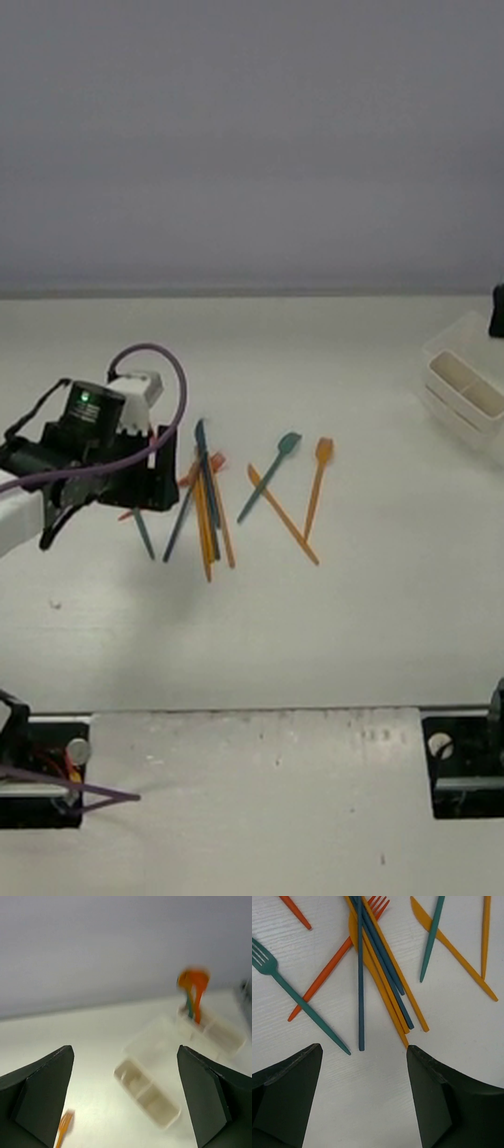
Q: Is the gripper to the left of the fork near x=272, y=967 in the image?
A: no
Q: remaining gripper advance to the fork near x=272, y=967? [cm] Roughly is fine. Say it as you would aloud.
A: eleven centimetres
